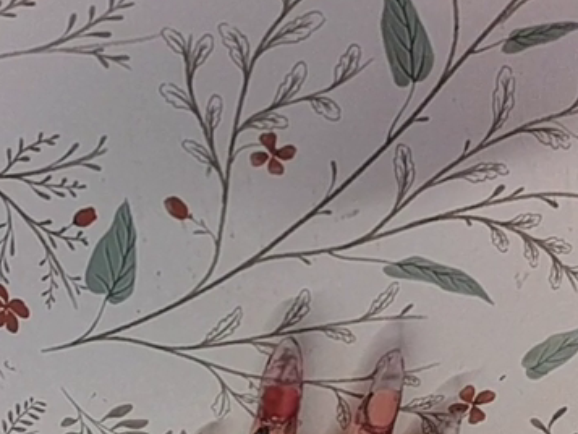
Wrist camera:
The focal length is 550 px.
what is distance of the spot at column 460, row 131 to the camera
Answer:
Roughly 15 centimetres
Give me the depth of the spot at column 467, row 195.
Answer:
Roughly 16 centimetres
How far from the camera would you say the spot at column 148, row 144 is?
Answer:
Roughly 16 centimetres
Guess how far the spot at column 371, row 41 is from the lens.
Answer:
Roughly 15 centimetres
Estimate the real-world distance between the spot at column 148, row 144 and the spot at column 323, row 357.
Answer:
Roughly 8 centimetres
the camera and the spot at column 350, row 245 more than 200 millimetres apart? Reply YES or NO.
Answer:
NO
